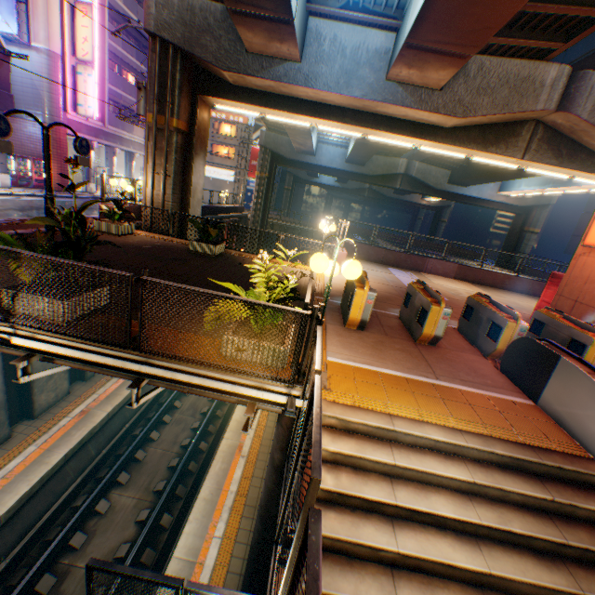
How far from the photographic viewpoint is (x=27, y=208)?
15.3 meters

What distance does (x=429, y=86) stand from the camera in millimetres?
11258

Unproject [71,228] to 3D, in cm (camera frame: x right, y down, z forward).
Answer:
(-393, -120, 516)

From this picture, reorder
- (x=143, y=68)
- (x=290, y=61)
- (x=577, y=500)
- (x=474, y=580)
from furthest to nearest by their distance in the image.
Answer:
(x=143, y=68) → (x=290, y=61) → (x=577, y=500) → (x=474, y=580)

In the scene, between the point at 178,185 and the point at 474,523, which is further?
the point at 178,185

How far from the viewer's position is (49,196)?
28.4 ft

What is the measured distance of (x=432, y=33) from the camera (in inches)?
320

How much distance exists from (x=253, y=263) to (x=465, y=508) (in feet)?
32.2

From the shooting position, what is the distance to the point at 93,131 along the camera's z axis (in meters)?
24.5

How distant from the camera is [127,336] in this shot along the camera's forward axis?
4.41 meters

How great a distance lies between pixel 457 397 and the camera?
5137 millimetres

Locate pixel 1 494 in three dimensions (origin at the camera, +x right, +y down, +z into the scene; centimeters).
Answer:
(-795, 528, 799)

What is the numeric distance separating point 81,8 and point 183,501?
30.6 m

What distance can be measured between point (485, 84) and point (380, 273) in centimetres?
840

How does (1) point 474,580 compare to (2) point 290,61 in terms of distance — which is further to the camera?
(2) point 290,61

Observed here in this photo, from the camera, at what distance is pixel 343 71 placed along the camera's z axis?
11297mm

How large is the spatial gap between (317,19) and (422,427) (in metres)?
13.8

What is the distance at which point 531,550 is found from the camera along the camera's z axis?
3551mm

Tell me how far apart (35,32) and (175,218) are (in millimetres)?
19022

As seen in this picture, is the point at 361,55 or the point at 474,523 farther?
the point at 361,55

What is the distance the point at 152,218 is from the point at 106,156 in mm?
30436

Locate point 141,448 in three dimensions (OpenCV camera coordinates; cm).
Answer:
(-604, 586, 1153)

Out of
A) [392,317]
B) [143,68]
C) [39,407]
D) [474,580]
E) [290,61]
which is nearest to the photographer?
[474,580]
